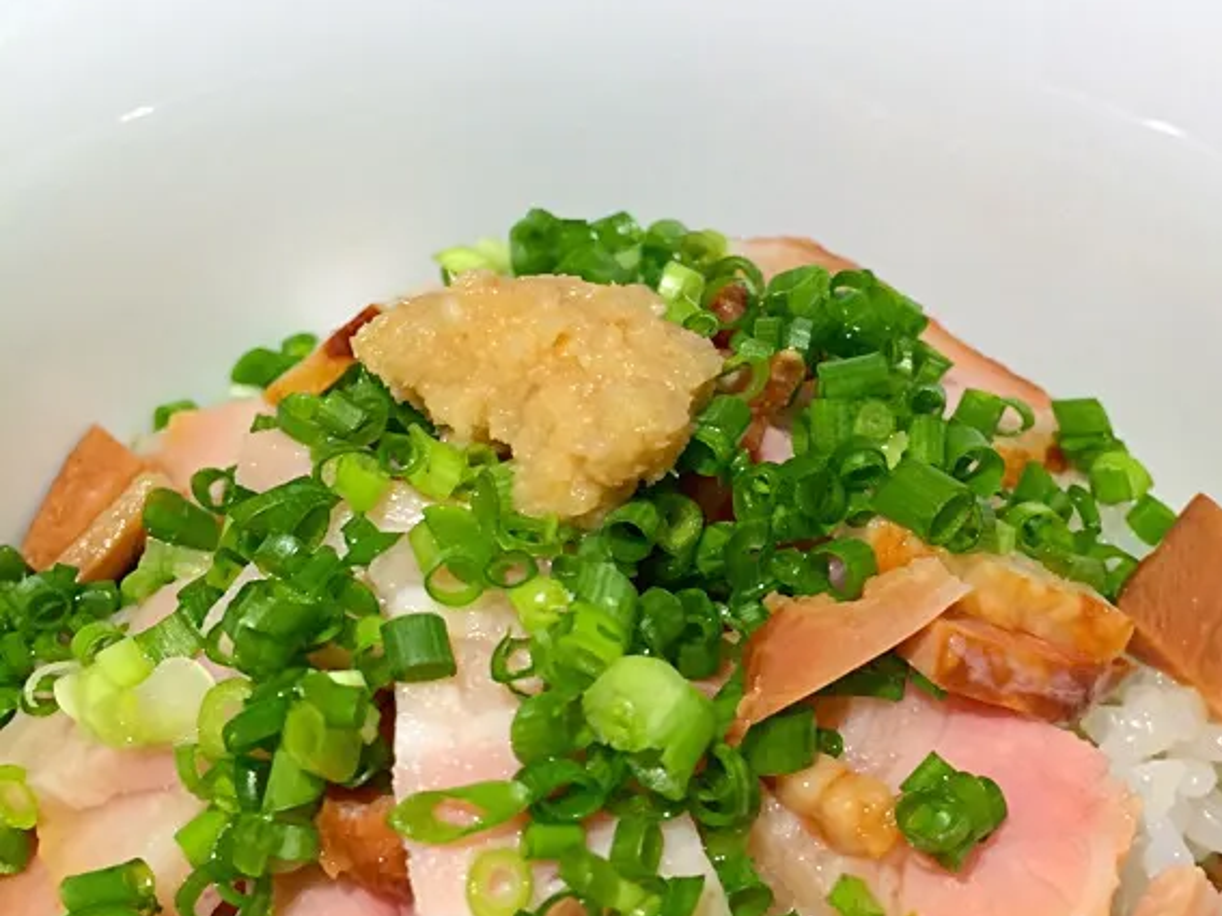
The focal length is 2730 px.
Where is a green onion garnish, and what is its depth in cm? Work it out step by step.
Position in the image: (651, 720)
Edge pixels: (608, 667), (692, 774)
Apparent span = sqrt((692 - 608)^2 + (774 - 667)^2) = 136 px
True span: about 1.4 cm
Depth = focal length * true span / apparent span = 2730 * 1.4 / 136 = 28.1 cm
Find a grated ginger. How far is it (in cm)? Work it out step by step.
Position in the image: (548, 380)
Edge pixels: (358, 332), (690, 419)
Apparent span = sqrt((690 - 358)^2 + (419 - 332)^2) = 343 px
True span: about 3.9 cm
Depth = focal length * true span / apparent span = 2730 * 3.9 / 343 = 31.0 cm
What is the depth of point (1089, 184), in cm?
35.7
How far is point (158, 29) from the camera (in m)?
0.353
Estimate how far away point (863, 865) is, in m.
0.302
